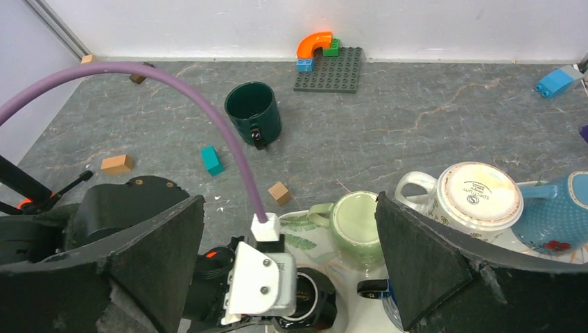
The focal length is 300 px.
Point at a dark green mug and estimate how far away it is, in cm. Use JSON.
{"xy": [249, 102], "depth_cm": 56.2}
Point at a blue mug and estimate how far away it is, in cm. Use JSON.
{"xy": [550, 228], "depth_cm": 35.4}
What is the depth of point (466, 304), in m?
0.07
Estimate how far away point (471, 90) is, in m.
0.55
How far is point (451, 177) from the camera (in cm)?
34.0
